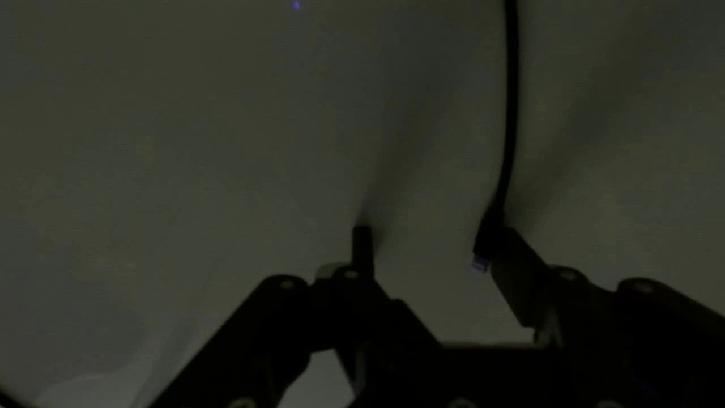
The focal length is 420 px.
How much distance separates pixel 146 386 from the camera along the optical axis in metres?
0.207

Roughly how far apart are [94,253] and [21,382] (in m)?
0.088

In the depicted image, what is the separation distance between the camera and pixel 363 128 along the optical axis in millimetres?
157

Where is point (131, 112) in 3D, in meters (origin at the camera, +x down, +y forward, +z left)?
(-0.034, 0.152, 0.085)

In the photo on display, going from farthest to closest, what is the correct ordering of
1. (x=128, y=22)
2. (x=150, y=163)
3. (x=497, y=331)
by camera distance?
(x=497, y=331)
(x=150, y=163)
(x=128, y=22)

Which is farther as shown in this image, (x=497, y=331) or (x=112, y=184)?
(x=497, y=331)

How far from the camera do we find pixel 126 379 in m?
0.204

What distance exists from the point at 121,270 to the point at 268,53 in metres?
0.113

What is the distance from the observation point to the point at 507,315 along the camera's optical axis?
0.196 metres

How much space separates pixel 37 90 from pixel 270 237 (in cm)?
9.8

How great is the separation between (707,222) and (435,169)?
0.400 feet

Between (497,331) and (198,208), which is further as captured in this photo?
(497,331)

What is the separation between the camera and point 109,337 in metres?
0.193

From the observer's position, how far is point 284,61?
146 mm

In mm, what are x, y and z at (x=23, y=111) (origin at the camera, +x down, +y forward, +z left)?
(-34, 150, 123)

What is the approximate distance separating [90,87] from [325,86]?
8.3 centimetres

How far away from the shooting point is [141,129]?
155 mm

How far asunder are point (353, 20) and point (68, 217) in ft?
0.448

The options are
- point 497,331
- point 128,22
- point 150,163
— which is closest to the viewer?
point 128,22

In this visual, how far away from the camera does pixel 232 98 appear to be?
0.495 feet

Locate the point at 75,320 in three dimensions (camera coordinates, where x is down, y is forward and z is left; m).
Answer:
(0.052, 0.189, 0.130)

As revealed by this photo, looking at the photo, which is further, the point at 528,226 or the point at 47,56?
the point at 528,226

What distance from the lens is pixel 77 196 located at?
164 millimetres
